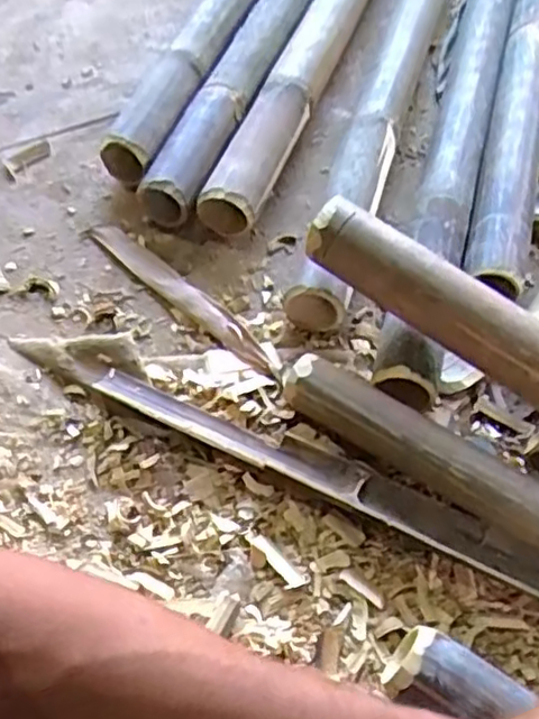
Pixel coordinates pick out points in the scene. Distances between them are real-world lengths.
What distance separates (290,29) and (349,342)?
378mm

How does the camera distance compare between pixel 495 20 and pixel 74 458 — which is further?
pixel 495 20

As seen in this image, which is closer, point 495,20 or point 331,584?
point 331,584

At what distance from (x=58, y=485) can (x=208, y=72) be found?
0.454 m

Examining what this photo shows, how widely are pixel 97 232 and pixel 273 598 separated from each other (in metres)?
0.395

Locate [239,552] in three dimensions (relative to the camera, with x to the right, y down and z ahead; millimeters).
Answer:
(-23, 147, 527)

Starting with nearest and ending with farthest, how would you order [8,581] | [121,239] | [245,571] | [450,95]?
[8,581] → [245,571] → [121,239] → [450,95]

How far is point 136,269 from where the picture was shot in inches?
26.82

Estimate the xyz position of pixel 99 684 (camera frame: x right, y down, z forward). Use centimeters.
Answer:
(-6.7, 12.8, 26.4)

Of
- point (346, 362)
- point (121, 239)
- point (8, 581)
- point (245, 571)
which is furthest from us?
point (121, 239)

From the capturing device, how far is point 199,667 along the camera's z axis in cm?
27.8

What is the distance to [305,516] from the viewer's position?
0.554 meters

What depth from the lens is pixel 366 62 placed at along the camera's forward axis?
858 mm

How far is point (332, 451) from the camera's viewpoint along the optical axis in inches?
22.56

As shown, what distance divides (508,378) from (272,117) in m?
0.359

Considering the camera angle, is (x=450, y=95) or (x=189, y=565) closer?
(x=189, y=565)

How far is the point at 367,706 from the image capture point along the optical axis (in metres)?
0.296

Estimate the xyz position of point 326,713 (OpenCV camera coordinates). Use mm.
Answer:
(24, 150, 288)

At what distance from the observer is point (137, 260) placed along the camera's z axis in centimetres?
69.0

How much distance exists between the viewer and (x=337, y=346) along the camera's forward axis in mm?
670

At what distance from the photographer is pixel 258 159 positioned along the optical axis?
706 mm

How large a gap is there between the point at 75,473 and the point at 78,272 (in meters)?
0.210

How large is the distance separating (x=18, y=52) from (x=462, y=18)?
519 millimetres
